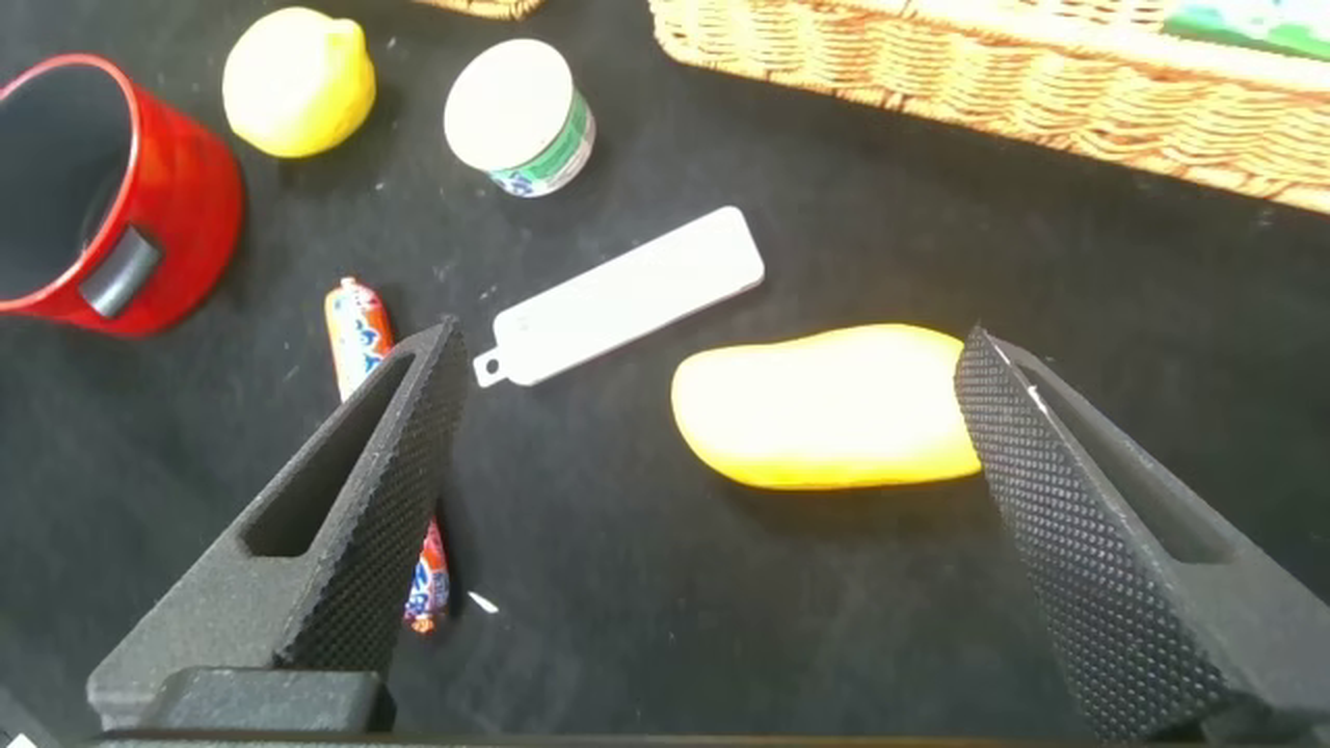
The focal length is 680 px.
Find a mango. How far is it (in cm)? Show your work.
Pixel: (834, 406)
Edges: (813, 335), (832, 488)
Span in the image = √((832 - 813)² + (488 - 335)²) = 154 px
Physical span ≈ 5.5 cm
Depth = focal length × physical span / span in the image = 680 × 5.5 / 154 = 24.3 cm
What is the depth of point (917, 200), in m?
0.283
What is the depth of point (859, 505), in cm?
26.6
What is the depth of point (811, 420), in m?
0.236
